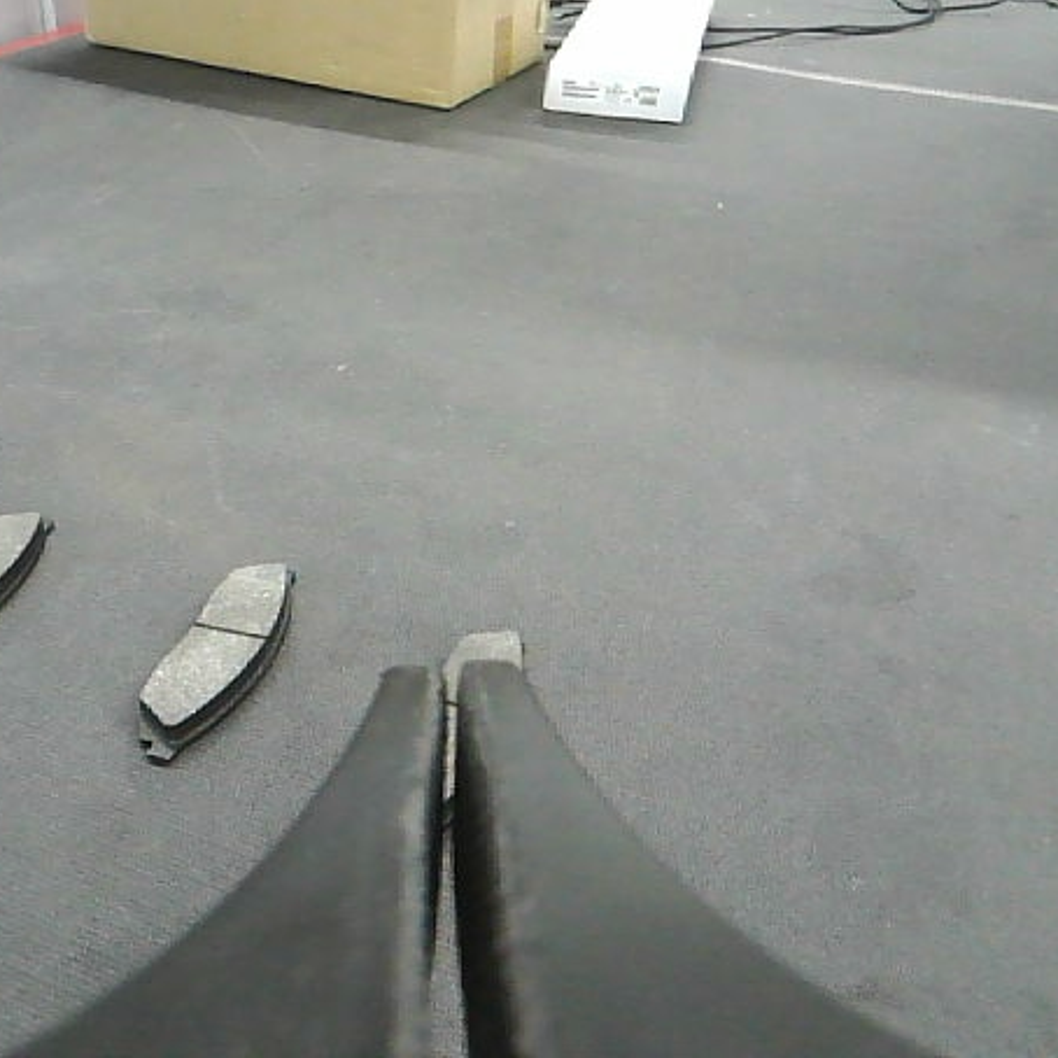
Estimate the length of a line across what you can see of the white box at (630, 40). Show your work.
Real size: about 13.8 cm
Endpoints: (569, 33), (699, 48)
Apparent size = sqrt((699 - 569)^2 + (48 - 33)^2) = 131 px
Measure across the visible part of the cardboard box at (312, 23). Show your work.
Real size: about 50.0 cm
Endpoints: (87, 23), (541, 23)
Apparent size = 541 - 87 = 454 px
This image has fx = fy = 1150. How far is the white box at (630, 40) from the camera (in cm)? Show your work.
Distance from the camera = focal length * real size / apparent size = 1150 * 13.8 / 131 = 121.1 cm
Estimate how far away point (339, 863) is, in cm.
8.0
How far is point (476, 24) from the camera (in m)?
1.140
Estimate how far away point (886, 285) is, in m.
0.829
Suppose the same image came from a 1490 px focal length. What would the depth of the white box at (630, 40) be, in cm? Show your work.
Distance from the camera = focal length * real size / apparent size = 1490 * 13.8 / 131 = 157.0 cm
